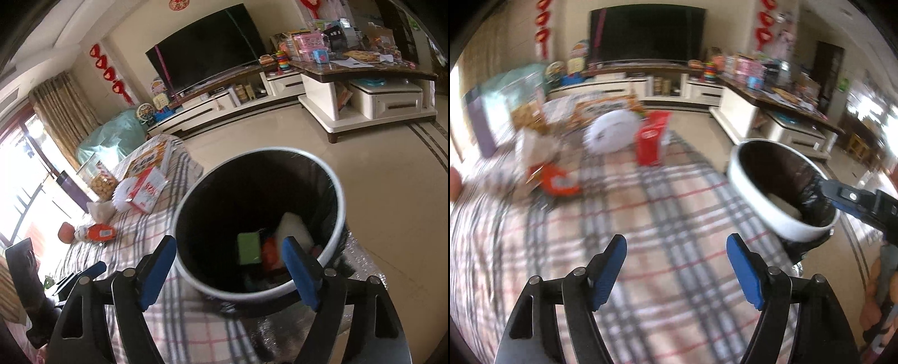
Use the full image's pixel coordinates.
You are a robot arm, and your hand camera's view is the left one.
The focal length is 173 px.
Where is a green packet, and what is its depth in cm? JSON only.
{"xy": [248, 248], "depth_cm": 24.9}
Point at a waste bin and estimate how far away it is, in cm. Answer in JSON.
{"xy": [260, 221], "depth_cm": 29.9}
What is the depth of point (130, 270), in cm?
7.2
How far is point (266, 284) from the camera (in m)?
0.234
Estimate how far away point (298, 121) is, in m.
1.214
